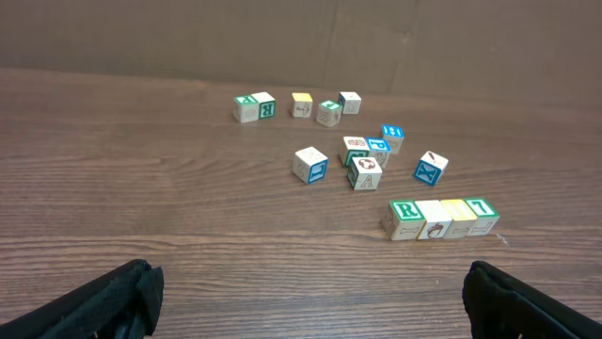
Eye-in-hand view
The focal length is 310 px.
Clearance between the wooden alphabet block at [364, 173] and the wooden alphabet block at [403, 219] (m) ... 0.05
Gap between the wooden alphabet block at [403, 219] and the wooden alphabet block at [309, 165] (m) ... 0.09
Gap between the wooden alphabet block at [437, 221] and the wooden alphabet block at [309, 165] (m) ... 0.11
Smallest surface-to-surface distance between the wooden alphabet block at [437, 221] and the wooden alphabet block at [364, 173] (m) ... 0.05
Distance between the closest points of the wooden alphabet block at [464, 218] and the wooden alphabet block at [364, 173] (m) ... 0.07
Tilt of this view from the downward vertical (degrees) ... 53
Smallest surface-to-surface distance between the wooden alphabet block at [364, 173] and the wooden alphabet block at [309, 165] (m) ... 0.03
